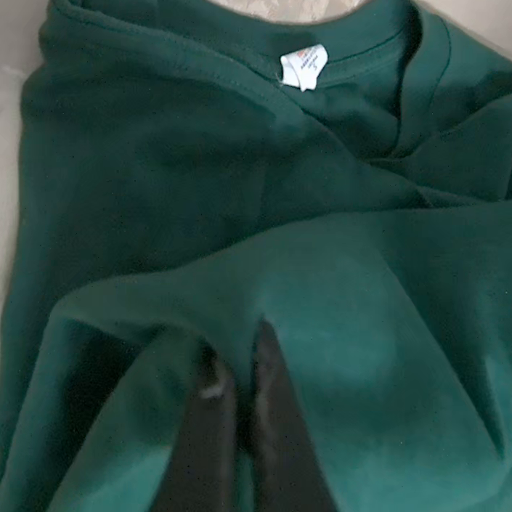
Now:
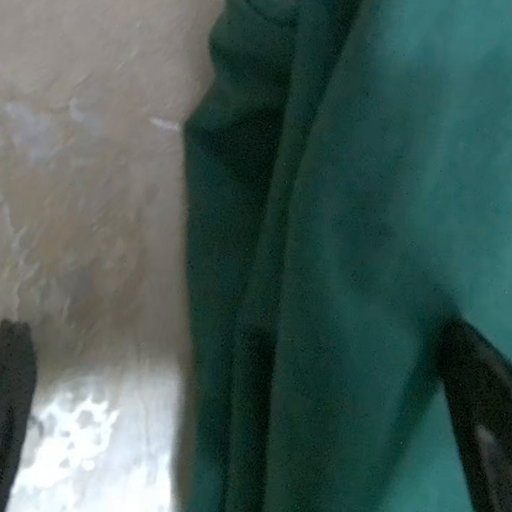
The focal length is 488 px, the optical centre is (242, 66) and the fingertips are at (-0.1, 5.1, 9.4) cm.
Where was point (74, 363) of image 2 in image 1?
out of view
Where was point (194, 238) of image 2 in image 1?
[25, 140]
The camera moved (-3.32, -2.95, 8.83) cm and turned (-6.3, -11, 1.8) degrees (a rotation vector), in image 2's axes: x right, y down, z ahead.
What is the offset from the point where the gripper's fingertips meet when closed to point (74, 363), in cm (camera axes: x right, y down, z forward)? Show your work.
Match in image 1: out of view, so can't triangulate
Depth by eye ≈ 10.1 cm
Right of the camera ≈ -3.5 cm
Down from the camera ≈ 5.8 cm
From the fingertips = (right, down, depth) − fingertips = (-3.5, 5.8, 10.1) − (-0.1, 5.1, 9.4) = (-3.4, 0.7, 0.7) cm
Between the fingers? maybe
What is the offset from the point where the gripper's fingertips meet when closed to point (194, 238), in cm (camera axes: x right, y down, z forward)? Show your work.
Match in image 1: (25, 140)
Lens distortion: small
Corrected for the turn = (25, 140) rotated by (6.3, 11, -1.8) degrees = (133, 88)
Parallax in y = 88 − 238 = -150 px
Pixels from centre = 88 − 66 = 22 px
Depth = (focal length × move down − pixels from centre × move ahead) ÷ parallax = (488 × (-2.95) − 22 × 8.83) ÷ (-150) = (-1439.6 − 194.26) ÷ (-150) = -1633.86 ÷ (-150) = 10.9 cm
Right of the camera ≈ -1.0 cm
Down from the camera ≈ 3.6 cm
From the fingertips = (right, down, depth) − fingertips = (-1.0, 3.6, 10.9) − (-0.1, 5.1, 9.4) = (-0.9, -1.5, 1.5) cm
Between the fingers? no
